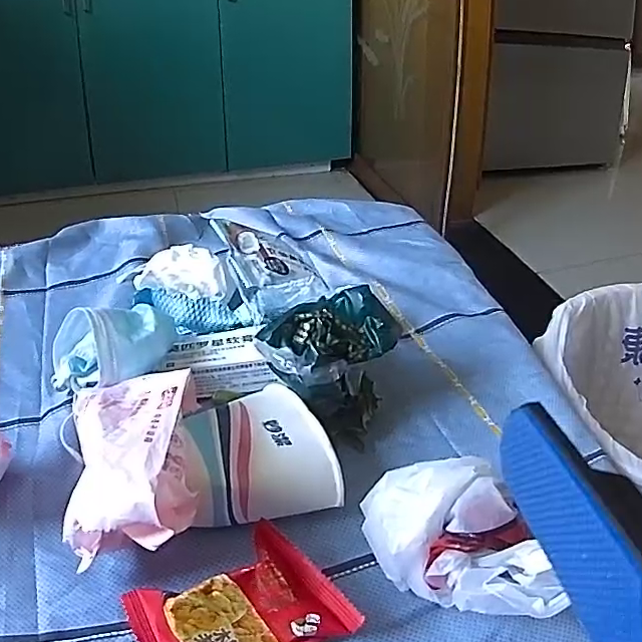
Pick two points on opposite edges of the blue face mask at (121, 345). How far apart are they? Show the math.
Physical span ≈ 8.1 cm
Endpoints: (52, 349), (174, 343)
Span in pixels = sqrt((174 - 52)^2 + (349 - 343)^2) = 122 px
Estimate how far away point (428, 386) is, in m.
0.398
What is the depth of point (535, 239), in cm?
162.0
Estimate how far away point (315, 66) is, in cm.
187.5
